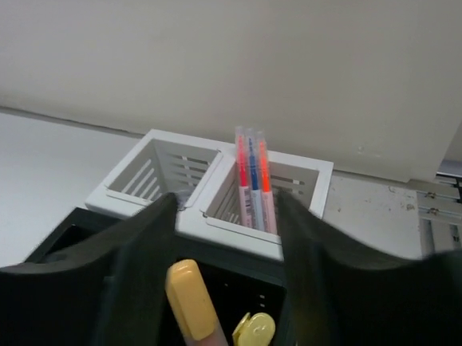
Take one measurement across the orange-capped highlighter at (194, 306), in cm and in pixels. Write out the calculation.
True span ≈ 2.4 cm
Edges: (174, 315), (211, 300)
Apparent span = √((211 - 174)² + (315 - 300)²) = 40 px
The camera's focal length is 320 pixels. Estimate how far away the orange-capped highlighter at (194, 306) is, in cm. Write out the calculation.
Depth = focal length × true span / apparent span = 320 × 2.4 / 40 = 19.2 cm
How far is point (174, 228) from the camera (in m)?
0.14
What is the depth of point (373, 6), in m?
0.33
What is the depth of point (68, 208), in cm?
42.7
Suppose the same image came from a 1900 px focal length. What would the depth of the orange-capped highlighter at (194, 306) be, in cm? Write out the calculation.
Depth = focal length × true span / apparent span = 1900 × 2.4 / 40 = 114.0 cm
